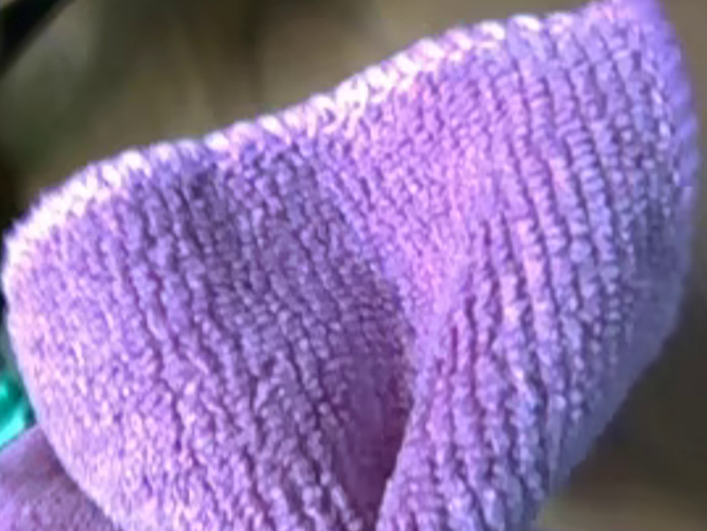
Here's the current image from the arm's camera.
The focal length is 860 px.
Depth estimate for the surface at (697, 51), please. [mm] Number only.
314
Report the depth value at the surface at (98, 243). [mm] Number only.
91
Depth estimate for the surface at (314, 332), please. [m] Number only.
0.091
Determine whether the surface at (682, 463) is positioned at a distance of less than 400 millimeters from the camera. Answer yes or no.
yes
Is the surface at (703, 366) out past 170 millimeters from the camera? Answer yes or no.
yes
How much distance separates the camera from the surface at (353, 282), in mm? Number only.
96
